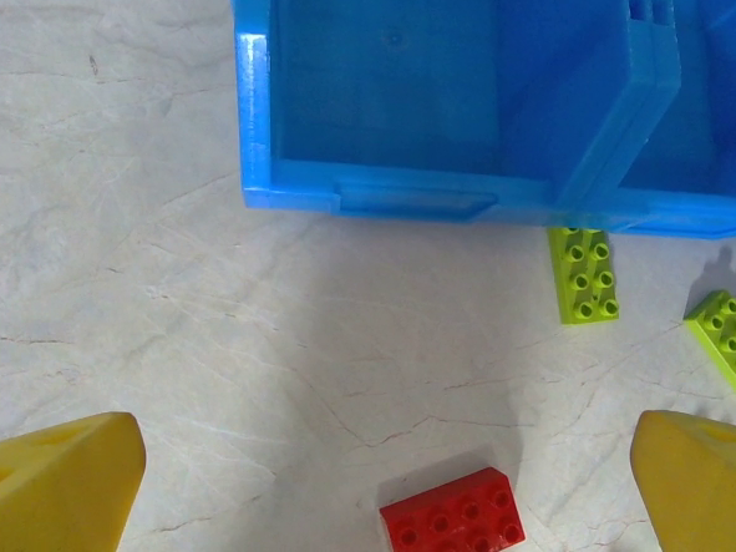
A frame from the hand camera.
- If a divider were set up midway between the red lego seen at (466, 515) and the green lego seen at (731, 339), which compartment would the red lego seen at (466, 515) end up in, from the camera's view: right or left?
- Left.
- In a pixel editor, which arrow, left or right, would you hold to drag a marker placed on the red lego seen at (466, 515) over to the green lego seen at (731, 339)?
- Right.
- A scan reads the image's pixels row by row starting from the bottom. Which does it reach first, the green lego seen at (731, 339) or the red lego seen at (466, 515)?
- The red lego.
